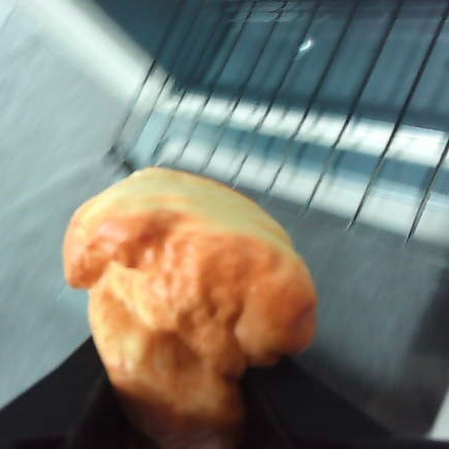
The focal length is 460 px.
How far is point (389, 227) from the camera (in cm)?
26.6
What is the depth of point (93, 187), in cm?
44.7
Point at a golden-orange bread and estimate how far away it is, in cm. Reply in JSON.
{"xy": [199, 283], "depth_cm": 7.6}
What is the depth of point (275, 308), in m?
0.077
